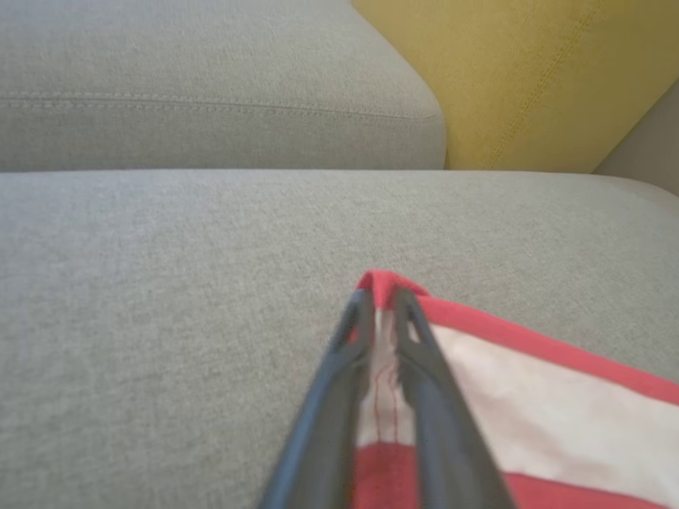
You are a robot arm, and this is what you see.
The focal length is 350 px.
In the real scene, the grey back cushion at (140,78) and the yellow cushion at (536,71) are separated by 413 mm, point to point.
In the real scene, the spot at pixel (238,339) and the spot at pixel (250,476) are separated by 45 mm, point to point.
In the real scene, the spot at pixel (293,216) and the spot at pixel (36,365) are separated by 113 mm, point to point.
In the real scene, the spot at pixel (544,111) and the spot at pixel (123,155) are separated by 474 mm, point to point.
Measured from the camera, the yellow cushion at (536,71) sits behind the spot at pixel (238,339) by 267 mm.
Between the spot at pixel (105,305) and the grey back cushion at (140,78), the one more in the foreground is the spot at pixel (105,305).
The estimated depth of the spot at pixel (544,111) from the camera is 429 mm.
